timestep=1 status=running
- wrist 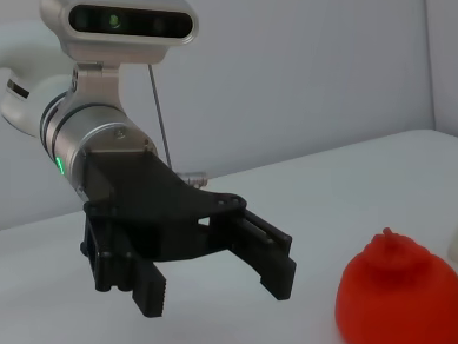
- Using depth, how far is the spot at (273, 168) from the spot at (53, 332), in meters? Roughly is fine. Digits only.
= 0.42
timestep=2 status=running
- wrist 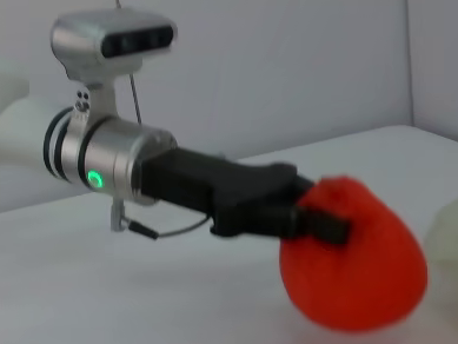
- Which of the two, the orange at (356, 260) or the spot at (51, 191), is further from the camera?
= spot at (51, 191)
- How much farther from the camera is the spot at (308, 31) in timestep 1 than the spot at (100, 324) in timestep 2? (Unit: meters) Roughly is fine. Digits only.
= 0.37
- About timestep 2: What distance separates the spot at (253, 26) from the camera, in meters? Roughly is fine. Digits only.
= 0.89
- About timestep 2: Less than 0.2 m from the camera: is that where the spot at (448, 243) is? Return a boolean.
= False
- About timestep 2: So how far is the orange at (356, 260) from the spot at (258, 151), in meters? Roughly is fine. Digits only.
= 0.53
